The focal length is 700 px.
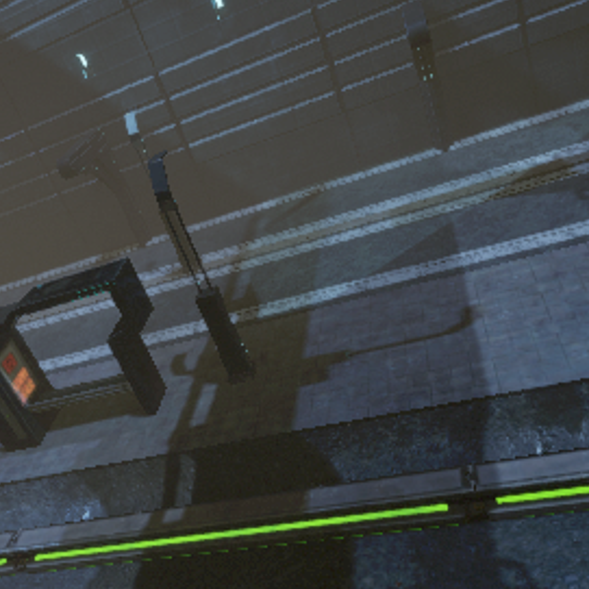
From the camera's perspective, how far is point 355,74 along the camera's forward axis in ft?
83.4

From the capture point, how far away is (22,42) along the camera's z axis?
25554 millimetres

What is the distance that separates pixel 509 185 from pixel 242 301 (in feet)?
27.5

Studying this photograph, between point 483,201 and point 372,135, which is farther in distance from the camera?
point 372,135

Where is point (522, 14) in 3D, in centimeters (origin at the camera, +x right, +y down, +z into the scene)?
(704, -885, 2466)

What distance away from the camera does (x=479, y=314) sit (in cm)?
1631

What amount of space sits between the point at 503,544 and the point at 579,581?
50.9 inches

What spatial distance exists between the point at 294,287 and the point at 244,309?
1574mm

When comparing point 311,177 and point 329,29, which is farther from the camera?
point 311,177

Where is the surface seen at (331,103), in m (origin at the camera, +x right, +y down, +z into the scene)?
(1.09, -6.68, 25.94)

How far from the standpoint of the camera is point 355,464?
1425 centimetres

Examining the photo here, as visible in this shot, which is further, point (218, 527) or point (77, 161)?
point (77, 161)

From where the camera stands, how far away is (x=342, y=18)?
24.6 meters

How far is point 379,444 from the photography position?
46.7 ft

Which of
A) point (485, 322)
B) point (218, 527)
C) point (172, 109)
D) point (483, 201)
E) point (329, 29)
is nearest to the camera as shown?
point (218, 527)

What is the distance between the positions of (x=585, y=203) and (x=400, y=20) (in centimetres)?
939

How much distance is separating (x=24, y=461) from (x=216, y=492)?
5640 millimetres

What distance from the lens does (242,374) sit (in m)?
16.7

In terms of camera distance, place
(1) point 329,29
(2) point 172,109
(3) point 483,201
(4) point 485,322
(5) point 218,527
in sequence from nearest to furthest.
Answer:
(5) point 218,527
(4) point 485,322
(3) point 483,201
(1) point 329,29
(2) point 172,109

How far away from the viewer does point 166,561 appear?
13.9 m

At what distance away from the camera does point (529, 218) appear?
19.5 meters

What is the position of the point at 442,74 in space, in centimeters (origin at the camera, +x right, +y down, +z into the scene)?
(472, -726, 2528)

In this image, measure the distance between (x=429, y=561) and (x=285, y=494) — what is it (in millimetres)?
2938
